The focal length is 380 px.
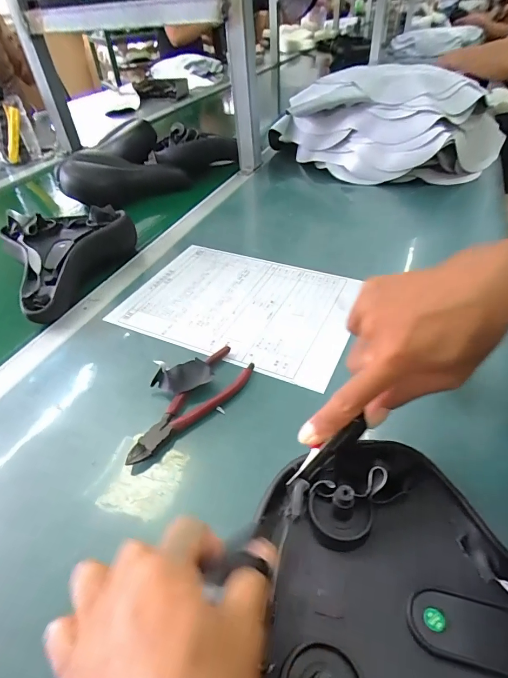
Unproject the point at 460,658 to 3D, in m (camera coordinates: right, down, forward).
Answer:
(0.103, 0.159, 0.188)

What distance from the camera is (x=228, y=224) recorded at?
2.401ft

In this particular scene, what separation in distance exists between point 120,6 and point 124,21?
0.03m

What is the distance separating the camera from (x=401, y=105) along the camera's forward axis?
0.71 m

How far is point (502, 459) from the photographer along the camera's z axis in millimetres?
354

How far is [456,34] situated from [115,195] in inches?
90.81

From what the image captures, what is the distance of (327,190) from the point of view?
0.82 m

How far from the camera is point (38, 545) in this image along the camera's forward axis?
28.7 centimetres

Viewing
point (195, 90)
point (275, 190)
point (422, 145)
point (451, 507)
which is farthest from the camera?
point (195, 90)

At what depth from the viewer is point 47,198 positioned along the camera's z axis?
1109 mm

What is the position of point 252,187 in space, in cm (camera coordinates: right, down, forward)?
(-0.4, -32.6, 81.1)

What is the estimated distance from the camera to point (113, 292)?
1.773 feet

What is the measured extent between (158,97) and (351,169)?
113.8 centimetres

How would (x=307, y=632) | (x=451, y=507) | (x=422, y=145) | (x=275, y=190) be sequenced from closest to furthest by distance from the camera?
(x=307, y=632), (x=451, y=507), (x=422, y=145), (x=275, y=190)

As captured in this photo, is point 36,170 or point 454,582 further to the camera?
point 36,170

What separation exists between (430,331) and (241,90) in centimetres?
74.7

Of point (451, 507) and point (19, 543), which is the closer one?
point (451, 507)

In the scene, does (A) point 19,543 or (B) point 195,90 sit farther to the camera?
(B) point 195,90

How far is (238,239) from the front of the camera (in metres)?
0.74

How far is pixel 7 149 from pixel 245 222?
2.428 ft

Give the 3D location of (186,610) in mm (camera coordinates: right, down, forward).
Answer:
(-26, 102, 142)

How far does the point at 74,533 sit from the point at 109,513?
0.090 feet

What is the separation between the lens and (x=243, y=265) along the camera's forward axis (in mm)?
561
